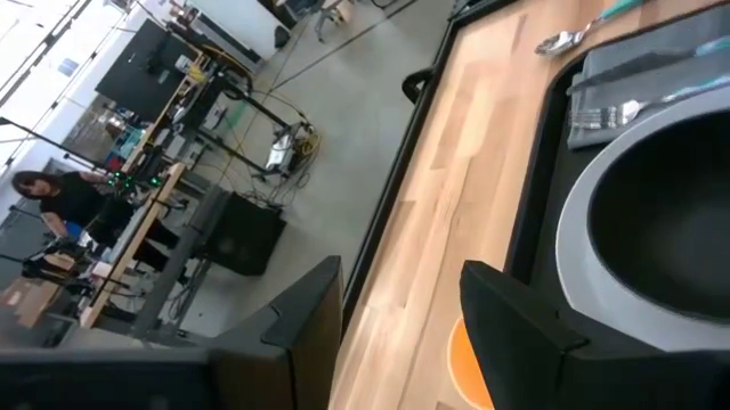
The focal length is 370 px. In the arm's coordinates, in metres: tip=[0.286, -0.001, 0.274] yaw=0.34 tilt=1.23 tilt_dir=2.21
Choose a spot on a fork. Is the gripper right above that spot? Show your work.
Fork: pixel (610, 114)
Going straight down, the gripper lands: below the image
Gap right in the image ~ 0.116 m
Gap up in the image ~ 0.283 m
Image right, in the arm's axes = (cos(yaw), sin(yaw)) = (cos(0.34), sin(0.34)) = (0.943, 0.333)
Image up, in the arm's axes = (-sin(yaw), cos(yaw)) = (-0.333, 0.943)
Move = gap right * image right + gap up * image up = 0.116 * (0.943, 0.333) + 0.283 * (-0.333, 0.943) = (0.015, 0.305) m
Goal = tip + move = (0.286, -0.001) + (0.015, 0.305) = (0.301, 0.304) m
Length of the move = sqrt(0.015**2 + 0.305**2) = 0.305 m
Lined up (within 0.02 m)? 0.305 >= 0.02, so no
